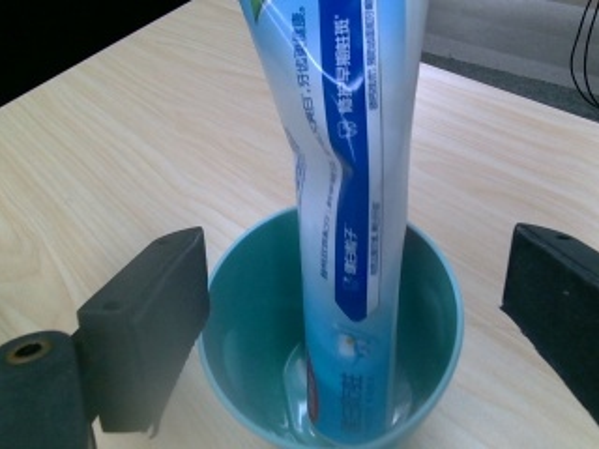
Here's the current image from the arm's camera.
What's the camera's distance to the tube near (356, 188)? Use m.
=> 0.11 metres
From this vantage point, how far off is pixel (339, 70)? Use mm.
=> 99 millimetres
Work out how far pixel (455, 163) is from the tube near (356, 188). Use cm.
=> 21 centimetres
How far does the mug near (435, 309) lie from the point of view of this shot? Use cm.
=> 15 centimetres
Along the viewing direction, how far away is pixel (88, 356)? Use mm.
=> 67 millimetres
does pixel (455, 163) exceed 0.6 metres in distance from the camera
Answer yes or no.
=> no
